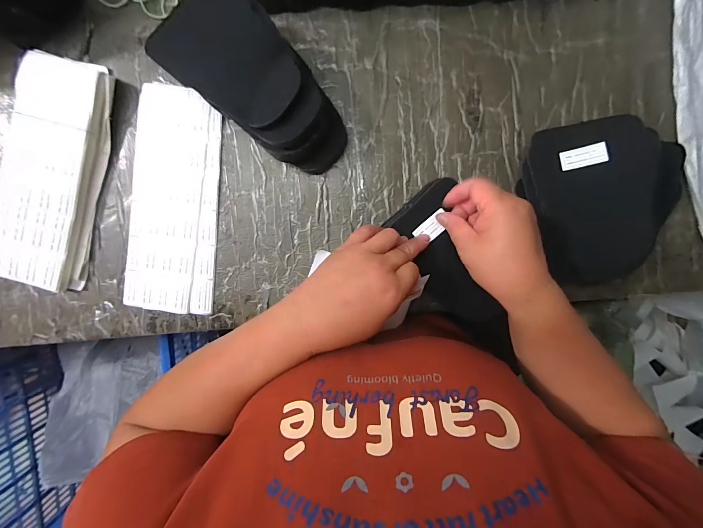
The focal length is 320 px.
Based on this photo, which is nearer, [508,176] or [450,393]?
[450,393]

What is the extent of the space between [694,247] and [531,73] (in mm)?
292

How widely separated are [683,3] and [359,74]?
363 mm

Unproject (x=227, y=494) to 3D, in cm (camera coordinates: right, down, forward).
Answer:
(-7.8, 14.6, 20.6)

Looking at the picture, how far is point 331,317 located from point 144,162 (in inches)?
12.08

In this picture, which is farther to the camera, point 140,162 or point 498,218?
point 140,162

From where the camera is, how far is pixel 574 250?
34.8 cm

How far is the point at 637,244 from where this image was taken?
1.086 ft

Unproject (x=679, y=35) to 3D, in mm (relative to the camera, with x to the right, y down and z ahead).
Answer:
(368, -256, 364)

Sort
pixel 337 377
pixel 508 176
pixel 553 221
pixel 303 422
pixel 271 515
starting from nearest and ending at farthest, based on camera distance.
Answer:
pixel 271 515 → pixel 303 422 → pixel 337 377 → pixel 553 221 → pixel 508 176

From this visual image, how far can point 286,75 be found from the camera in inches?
12.31

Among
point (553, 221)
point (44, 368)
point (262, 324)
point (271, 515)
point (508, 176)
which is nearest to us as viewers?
point (271, 515)

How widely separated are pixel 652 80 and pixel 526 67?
5.80 inches

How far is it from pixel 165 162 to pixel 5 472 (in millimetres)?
775

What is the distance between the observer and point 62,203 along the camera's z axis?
372 millimetres

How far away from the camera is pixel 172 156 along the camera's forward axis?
38.7cm

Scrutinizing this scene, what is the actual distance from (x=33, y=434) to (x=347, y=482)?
2.920 ft

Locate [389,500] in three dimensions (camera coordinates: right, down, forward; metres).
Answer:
(0.023, 0.146, 0.200)

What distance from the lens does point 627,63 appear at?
37.7cm

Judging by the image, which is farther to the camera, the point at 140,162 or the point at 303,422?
the point at 140,162

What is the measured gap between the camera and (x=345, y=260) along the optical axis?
28.6 cm

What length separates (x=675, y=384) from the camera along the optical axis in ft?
2.007

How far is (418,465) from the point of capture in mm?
216
